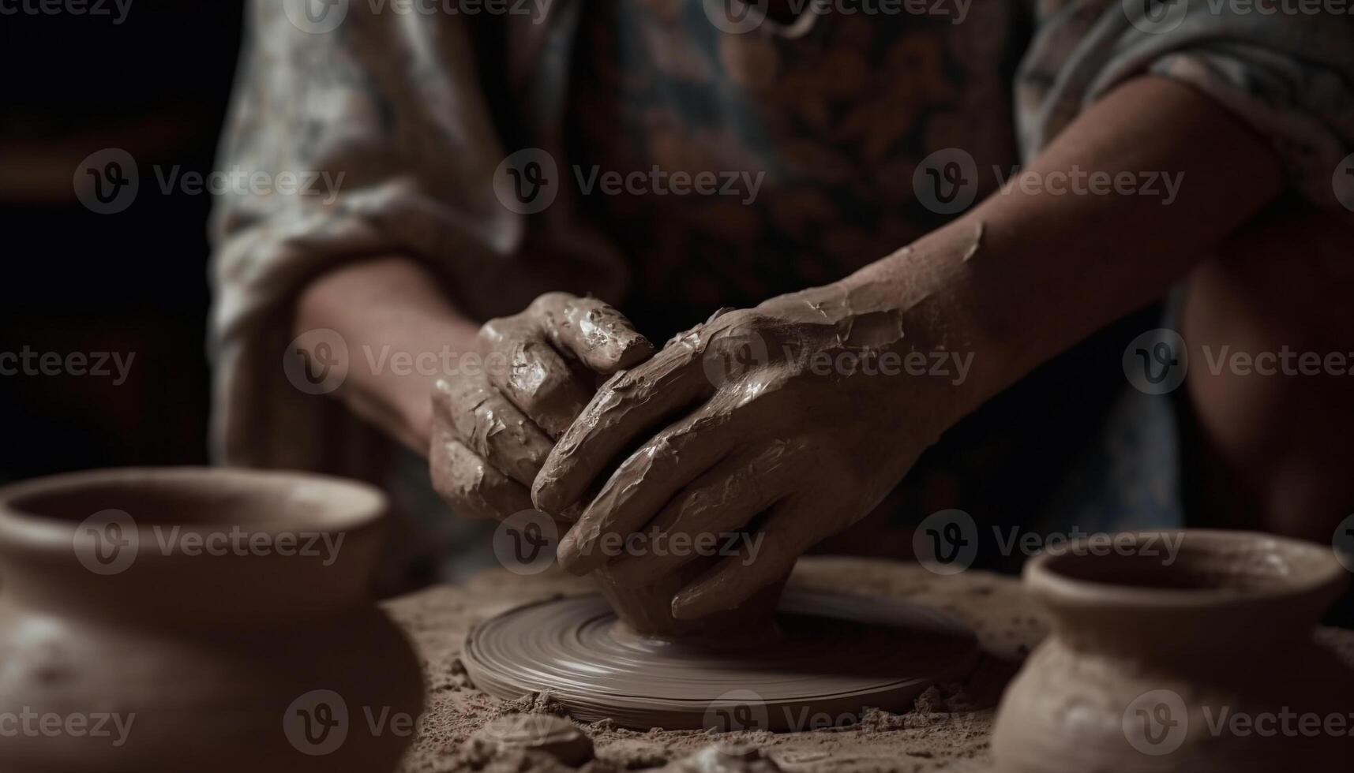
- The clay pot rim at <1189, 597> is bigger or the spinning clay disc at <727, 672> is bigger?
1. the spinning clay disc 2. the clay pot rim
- 1
